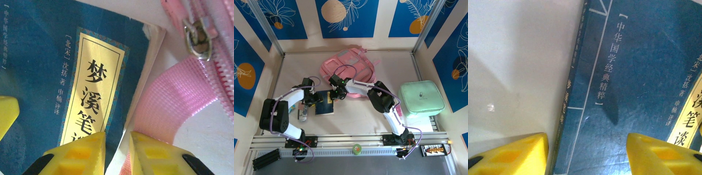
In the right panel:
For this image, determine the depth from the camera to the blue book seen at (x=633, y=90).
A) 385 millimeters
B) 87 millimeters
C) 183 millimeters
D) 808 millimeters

B

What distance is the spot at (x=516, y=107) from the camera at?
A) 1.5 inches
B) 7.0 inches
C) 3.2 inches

C

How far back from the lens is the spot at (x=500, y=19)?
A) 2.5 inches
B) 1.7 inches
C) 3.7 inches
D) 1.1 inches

A

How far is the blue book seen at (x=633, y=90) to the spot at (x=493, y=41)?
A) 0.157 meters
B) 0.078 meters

B

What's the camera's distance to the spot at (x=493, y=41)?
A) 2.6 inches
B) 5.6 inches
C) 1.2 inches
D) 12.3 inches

A

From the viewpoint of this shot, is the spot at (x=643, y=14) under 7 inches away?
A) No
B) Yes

B

